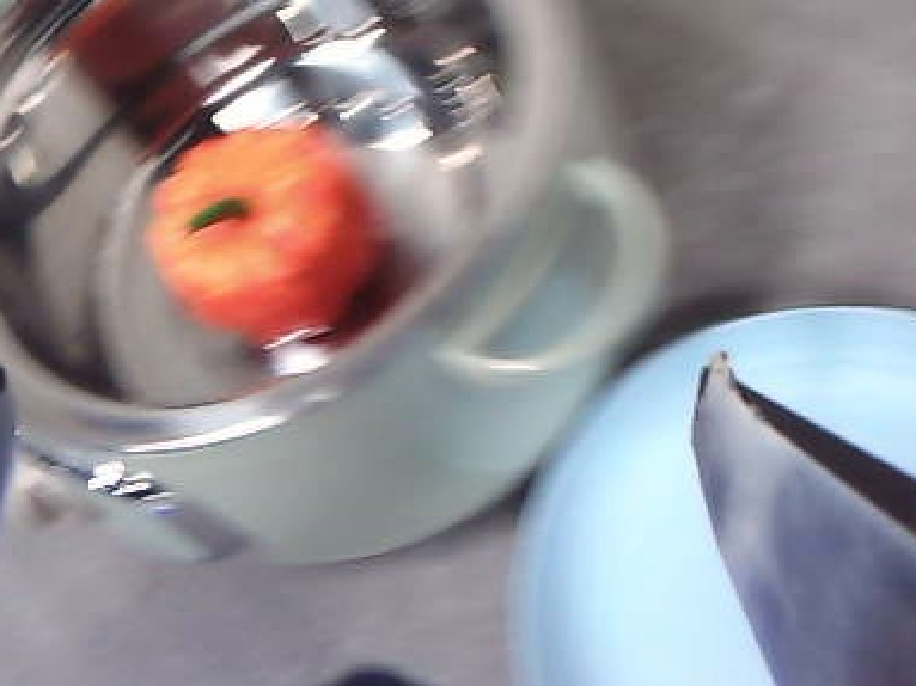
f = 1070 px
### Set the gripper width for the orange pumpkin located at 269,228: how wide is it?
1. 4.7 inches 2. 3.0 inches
2. 3.0 inches

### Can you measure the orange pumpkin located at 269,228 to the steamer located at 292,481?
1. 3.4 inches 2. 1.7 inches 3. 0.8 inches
1. 3.4 inches

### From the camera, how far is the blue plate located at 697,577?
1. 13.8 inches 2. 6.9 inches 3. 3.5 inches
1. 13.8 inches

